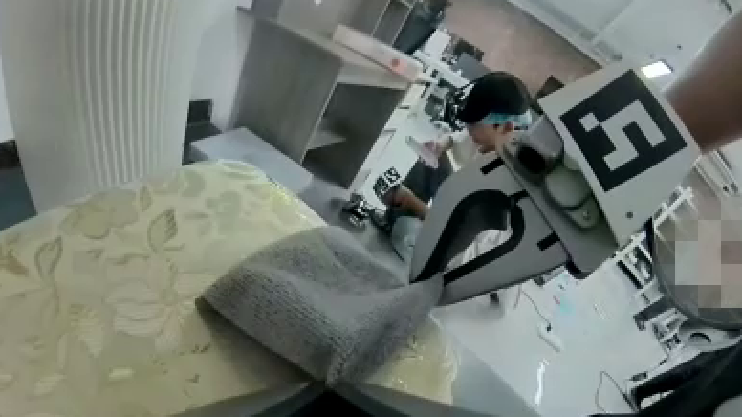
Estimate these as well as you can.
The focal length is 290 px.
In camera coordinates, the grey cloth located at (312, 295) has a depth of 14cm.
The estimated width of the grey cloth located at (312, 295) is 9cm.
